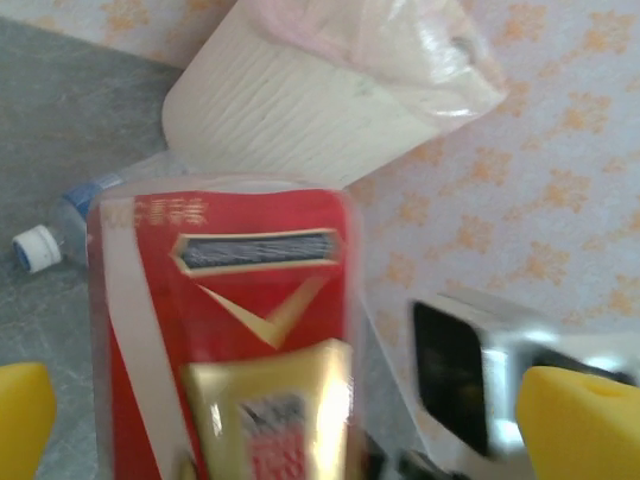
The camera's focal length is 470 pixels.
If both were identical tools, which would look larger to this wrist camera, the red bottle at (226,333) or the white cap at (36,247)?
The red bottle

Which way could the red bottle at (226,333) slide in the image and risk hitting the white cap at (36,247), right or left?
Left

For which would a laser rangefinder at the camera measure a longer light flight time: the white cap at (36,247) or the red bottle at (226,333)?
The white cap

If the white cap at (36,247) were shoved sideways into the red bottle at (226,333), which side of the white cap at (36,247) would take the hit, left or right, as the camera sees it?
Right

